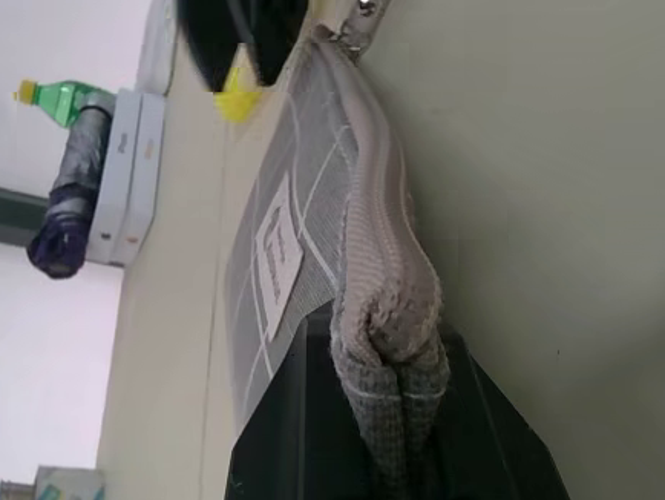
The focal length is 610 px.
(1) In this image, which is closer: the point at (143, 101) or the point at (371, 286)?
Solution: the point at (371, 286)
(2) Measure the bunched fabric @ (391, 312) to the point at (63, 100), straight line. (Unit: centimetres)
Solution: about 73.2 cm
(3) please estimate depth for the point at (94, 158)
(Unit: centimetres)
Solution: about 62.5 cm
